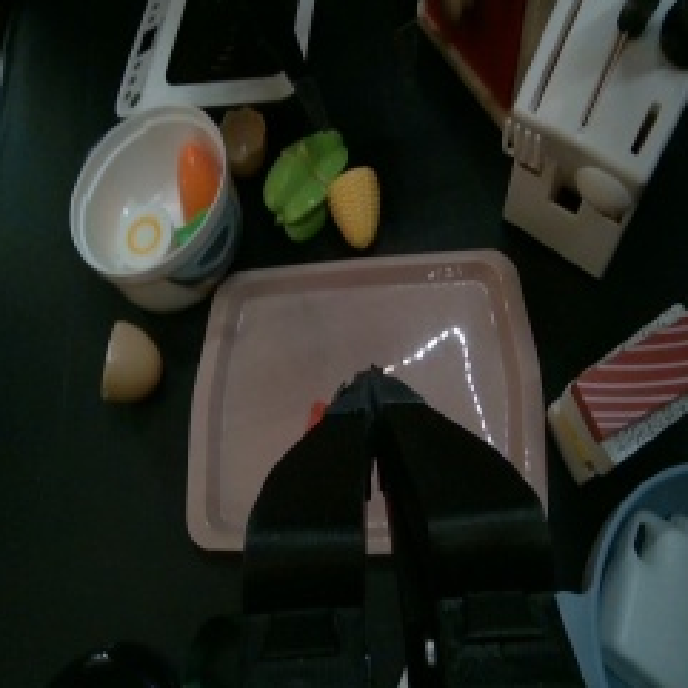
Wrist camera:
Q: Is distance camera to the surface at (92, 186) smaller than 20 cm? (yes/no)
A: no
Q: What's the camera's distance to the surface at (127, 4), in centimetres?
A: It's roughly 50.0 cm from the lens.
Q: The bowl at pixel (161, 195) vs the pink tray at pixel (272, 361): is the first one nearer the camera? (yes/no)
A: no
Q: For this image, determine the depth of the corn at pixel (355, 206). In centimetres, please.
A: Depth: 31.1 cm.
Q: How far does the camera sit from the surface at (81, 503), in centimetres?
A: Somewhere near 29.0 cm.
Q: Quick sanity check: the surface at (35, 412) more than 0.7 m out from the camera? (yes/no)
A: no
